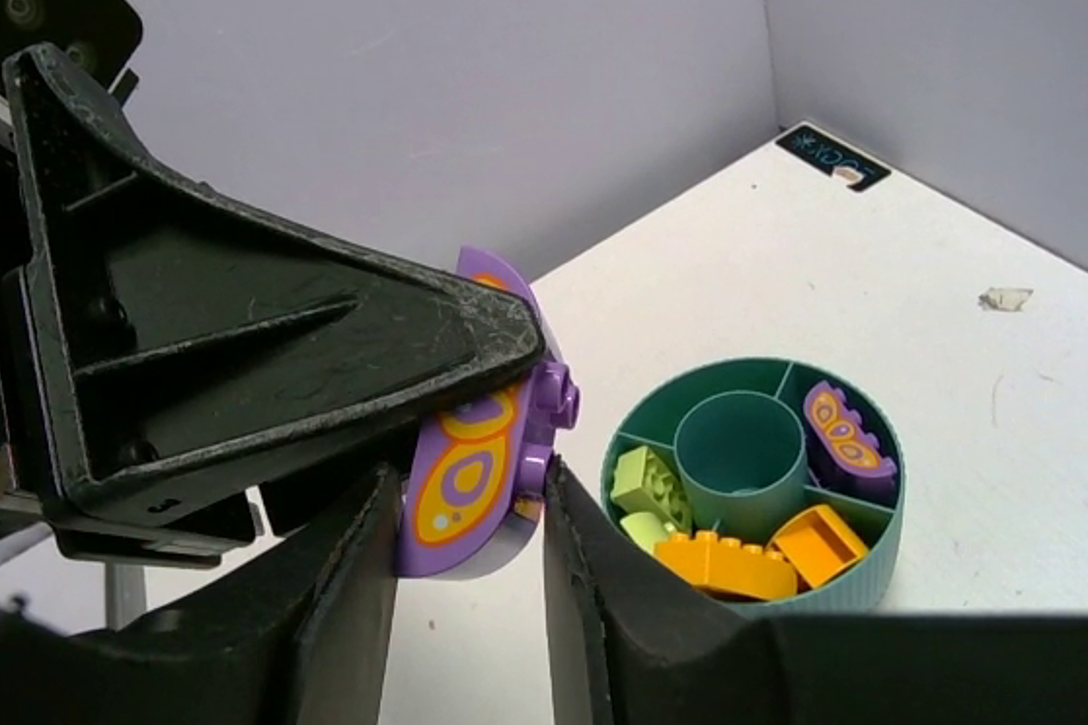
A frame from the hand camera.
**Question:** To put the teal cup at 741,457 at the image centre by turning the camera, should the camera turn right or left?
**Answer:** right

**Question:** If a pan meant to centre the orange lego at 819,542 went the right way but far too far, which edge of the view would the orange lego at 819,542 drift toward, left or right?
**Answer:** left

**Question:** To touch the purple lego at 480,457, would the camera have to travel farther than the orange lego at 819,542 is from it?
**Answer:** no

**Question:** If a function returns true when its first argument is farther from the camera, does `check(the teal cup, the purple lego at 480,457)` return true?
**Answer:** yes

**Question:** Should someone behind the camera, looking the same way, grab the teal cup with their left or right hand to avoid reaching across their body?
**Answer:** right

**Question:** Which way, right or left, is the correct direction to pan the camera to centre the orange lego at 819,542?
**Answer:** right

